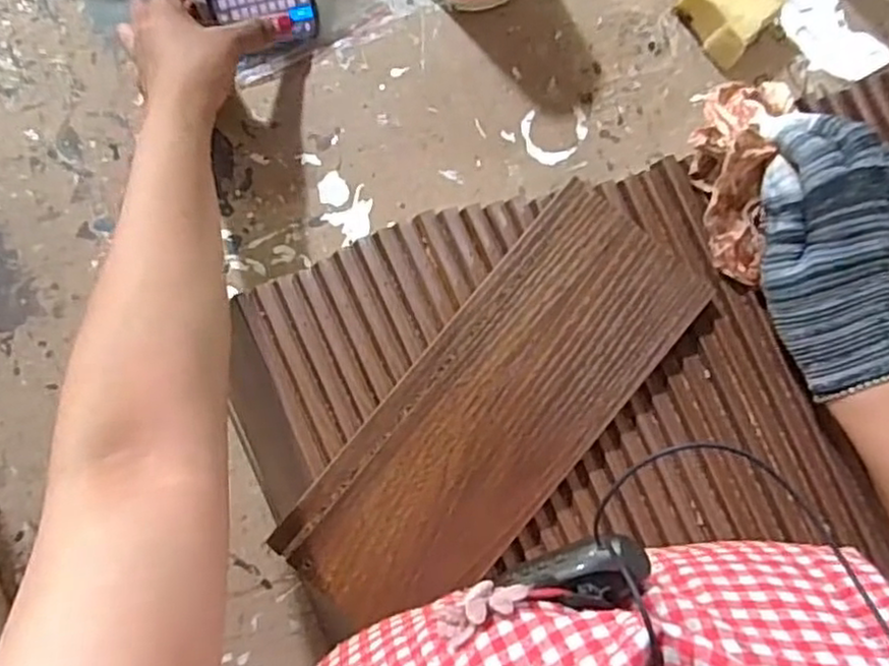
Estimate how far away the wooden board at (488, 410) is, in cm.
43.3
